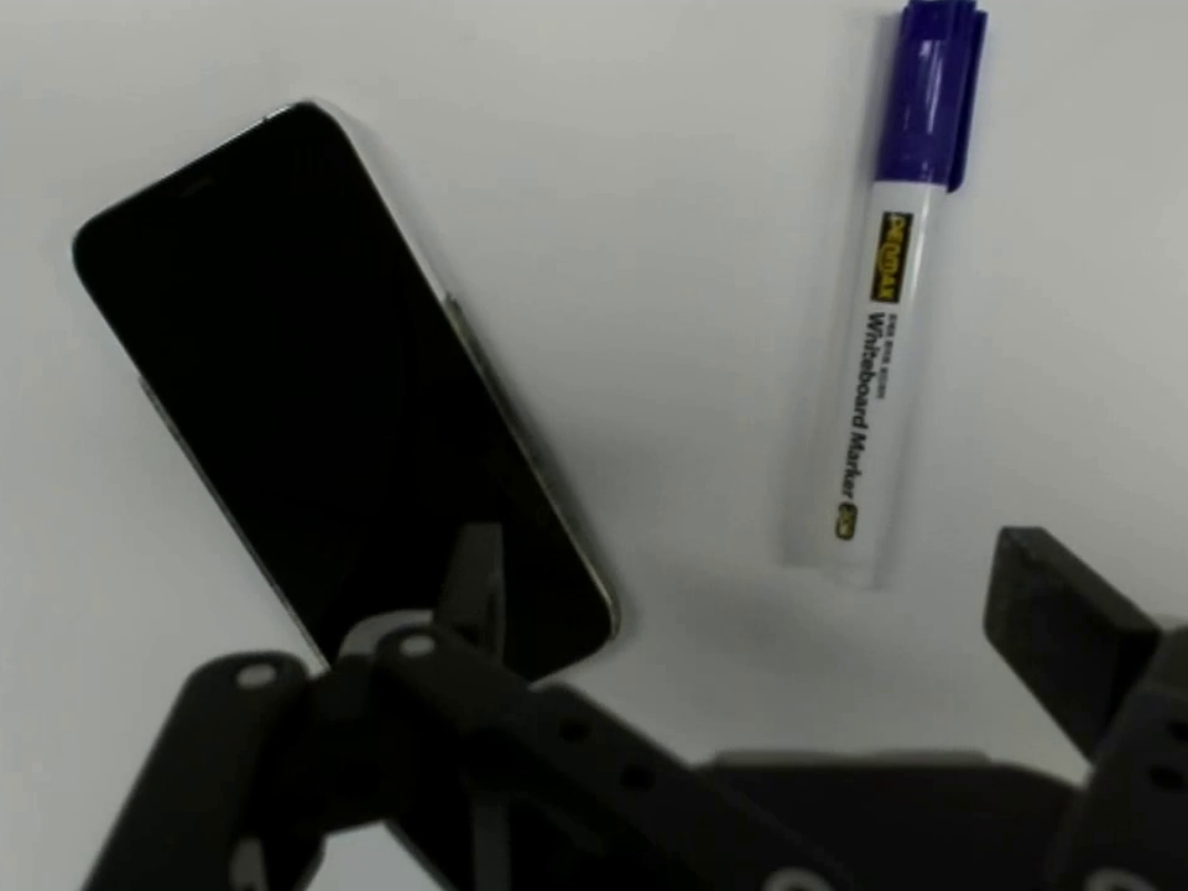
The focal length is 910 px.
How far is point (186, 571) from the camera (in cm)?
23.1
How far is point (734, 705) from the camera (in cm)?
23.8
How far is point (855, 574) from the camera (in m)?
0.229
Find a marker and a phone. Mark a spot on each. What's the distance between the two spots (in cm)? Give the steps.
Marker: at (896, 297), depth ≈ 20.5 cm
Phone: at (328, 383), depth ≈ 21.4 cm
Gap in the image plane ≈ 13.2 cm
Depth gap = 21.4 - 20.5 = 0.9 cm
Total distance = √(gap in the image plane² + depth gap²) = √(13.2² + 0.9²) = 13.2 cm
